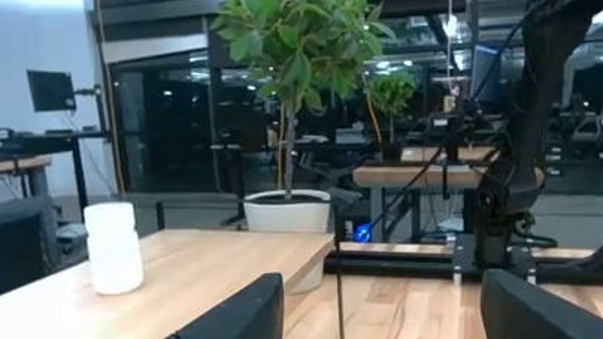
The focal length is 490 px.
Q1. Longest side of the white bottle located at (x=112, y=241) — how long? Tell me briefly.
A1. Around 2.5 inches, longest side.

